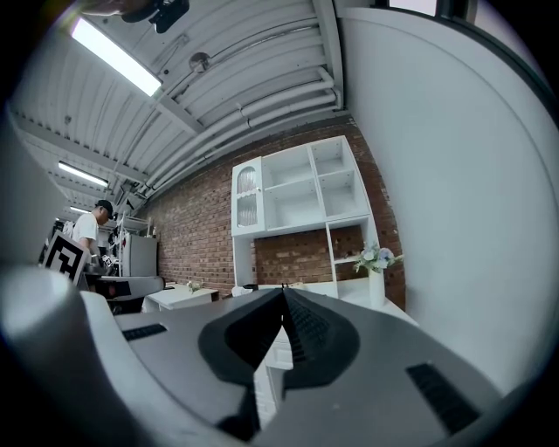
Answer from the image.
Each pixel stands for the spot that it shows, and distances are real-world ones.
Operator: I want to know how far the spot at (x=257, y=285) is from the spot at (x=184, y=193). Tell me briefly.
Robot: roughly 202 cm
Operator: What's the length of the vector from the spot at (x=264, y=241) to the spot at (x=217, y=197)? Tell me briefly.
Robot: Just about 89 cm.
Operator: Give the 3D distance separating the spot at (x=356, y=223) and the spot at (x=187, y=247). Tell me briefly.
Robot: Just about 204 cm.
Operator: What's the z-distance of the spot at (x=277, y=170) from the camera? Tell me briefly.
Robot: I'd say 121 cm.
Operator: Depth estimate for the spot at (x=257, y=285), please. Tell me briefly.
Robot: I'd say 95 cm.
